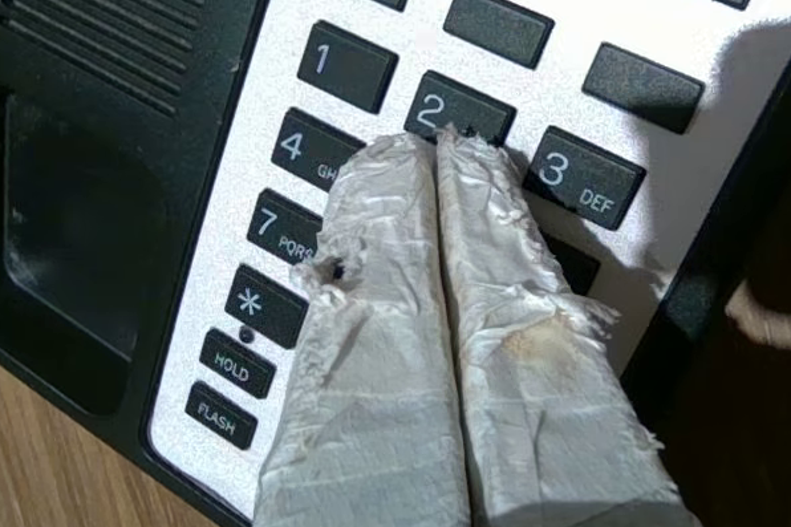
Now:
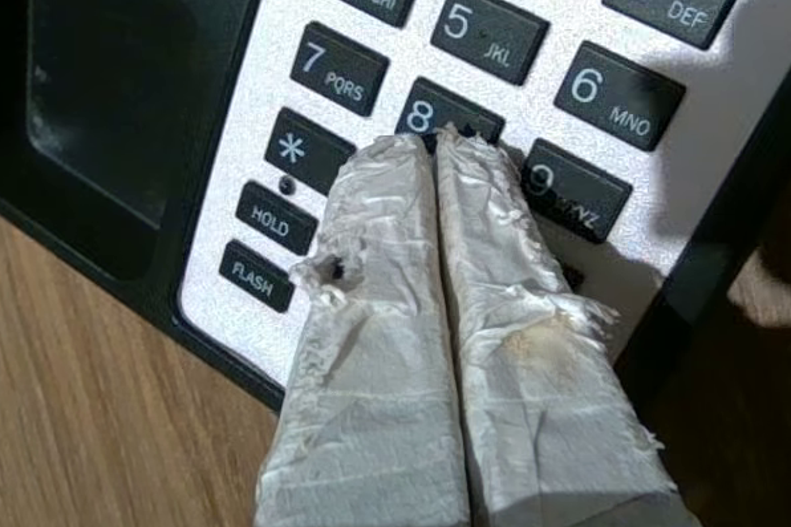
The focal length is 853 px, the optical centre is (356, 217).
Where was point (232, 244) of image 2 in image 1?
[197, 386]
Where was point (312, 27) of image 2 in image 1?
[265, 194]
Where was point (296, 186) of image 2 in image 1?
[255, 335]
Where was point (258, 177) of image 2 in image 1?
[219, 325]
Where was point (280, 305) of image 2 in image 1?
[242, 443]
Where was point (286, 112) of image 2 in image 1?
[243, 268]
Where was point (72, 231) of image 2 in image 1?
[47, 365]
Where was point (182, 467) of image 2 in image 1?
out of view
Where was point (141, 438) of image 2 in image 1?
out of view
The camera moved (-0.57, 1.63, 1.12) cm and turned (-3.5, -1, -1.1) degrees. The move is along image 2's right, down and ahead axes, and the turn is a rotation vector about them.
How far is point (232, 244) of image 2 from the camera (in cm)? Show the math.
Same point in image 1: (197, 386)
Lens distortion: small
With the camera's turn undone = (197, 386) rotated by (3.5, 1, 1.1) degrees = (211, 329)
Disparity in y = 329 - 244 = 85 px
Pixels from centre = 329 - 217 = 112 px
Depth = (focal length × move down - pixels from centre × move ahead) / disparity = (853 × 1.63 - 112 × 1.12) / 85 = (1390.39 - 125.44) / 85 = 1264.95 / 85 = 14.9 cm
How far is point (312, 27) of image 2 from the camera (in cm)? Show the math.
Same point in image 1: (265, 194)
Lens distortion: small
With the camera's turn undone = (265, 194) rotated by (3.5, 1, 1.1) degrees = (281, 140)
Disparity in y = 140 - 27 = 113 px
Pixels from centre = 140 - 217 = -77 px
Depth = (focal length × move down - pixels from centre × move ahead) / disparity = (853 × 1.63 - (-77) × 1.12) / 113 = (1390.39 - (-86.24)) / 113 = 1476.63 / 113 = 13.1 cm
